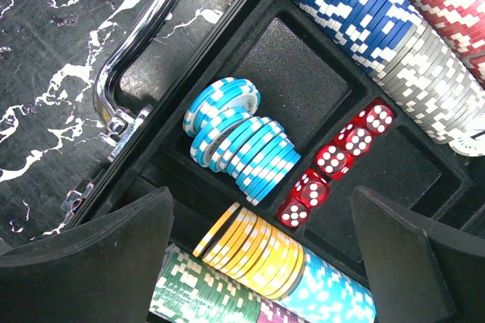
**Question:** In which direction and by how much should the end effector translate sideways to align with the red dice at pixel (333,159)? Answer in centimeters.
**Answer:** Right: 4 centimeters.

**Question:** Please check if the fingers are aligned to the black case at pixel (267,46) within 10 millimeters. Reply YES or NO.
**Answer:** NO.

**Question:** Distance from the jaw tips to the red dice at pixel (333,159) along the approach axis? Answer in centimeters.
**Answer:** 4 centimeters.

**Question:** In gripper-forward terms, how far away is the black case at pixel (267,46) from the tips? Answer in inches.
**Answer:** 3 inches.

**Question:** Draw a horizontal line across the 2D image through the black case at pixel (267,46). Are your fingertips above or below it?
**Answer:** Below.

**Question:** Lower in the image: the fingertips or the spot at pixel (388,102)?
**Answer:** The fingertips.

